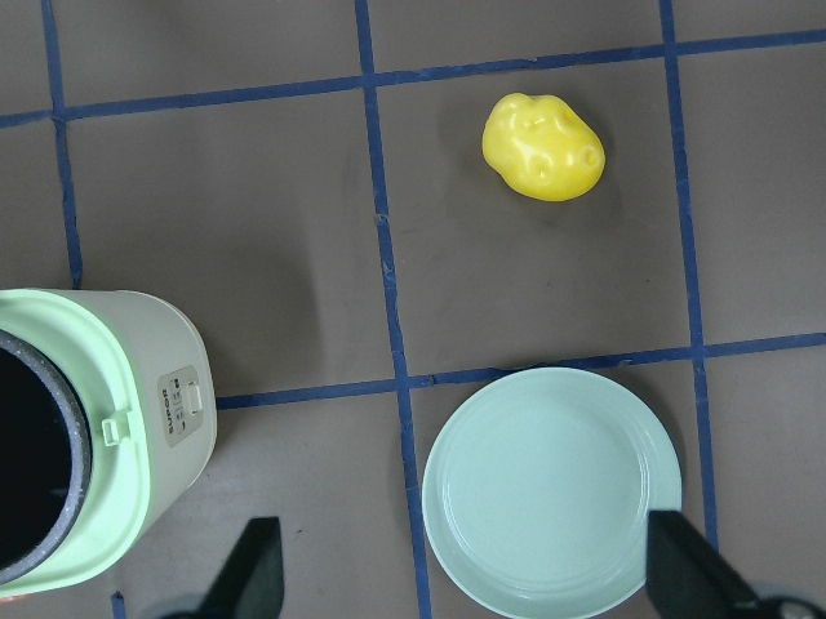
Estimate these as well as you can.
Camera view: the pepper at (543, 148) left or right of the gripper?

right

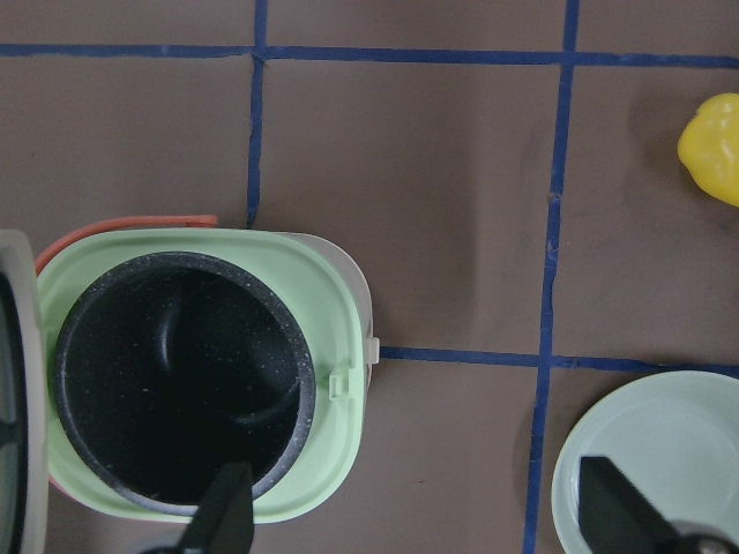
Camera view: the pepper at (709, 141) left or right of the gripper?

right

